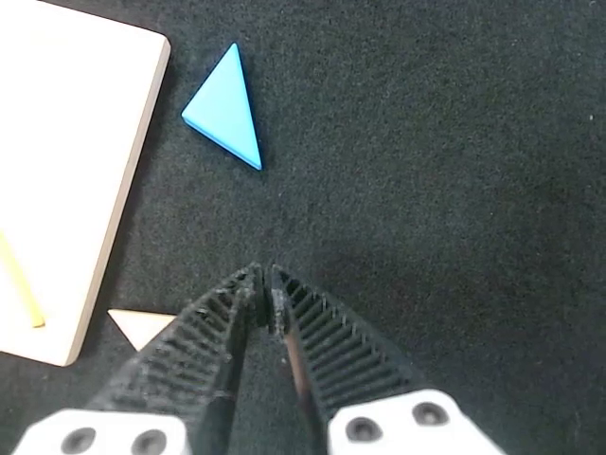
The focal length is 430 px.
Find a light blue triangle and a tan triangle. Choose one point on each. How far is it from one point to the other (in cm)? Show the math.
Light blue triangle: pixel (225, 108), depth ~ 15.5 cm
Tan triangle: pixel (143, 327), depth ~ 14.6 cm
Gap in the image plane ~ 8.1 cm
Depth gap = 15.5 - 14.6 = 0.9 cm
Straight-line distance = sqrt(gap in the image plane**2 + depth gap**2) = sqrt(8.1**2 + 0.9**2) = 8.1 cm
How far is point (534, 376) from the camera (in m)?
0.158
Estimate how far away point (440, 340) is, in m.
0.158
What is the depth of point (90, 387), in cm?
14.8
